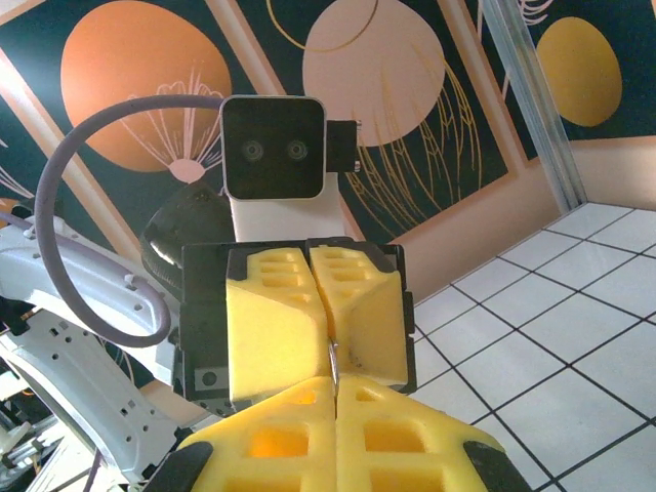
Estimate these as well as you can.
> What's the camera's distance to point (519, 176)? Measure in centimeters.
Roughly 78.3 centimeters
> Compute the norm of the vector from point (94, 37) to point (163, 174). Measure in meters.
Roughly 0.228 meters
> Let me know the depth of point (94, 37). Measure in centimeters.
Roughly 62.4 centimeters
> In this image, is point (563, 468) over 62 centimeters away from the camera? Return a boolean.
False
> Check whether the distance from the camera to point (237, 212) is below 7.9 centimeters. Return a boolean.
False
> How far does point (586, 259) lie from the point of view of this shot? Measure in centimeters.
Roughly 60.0 centimeters
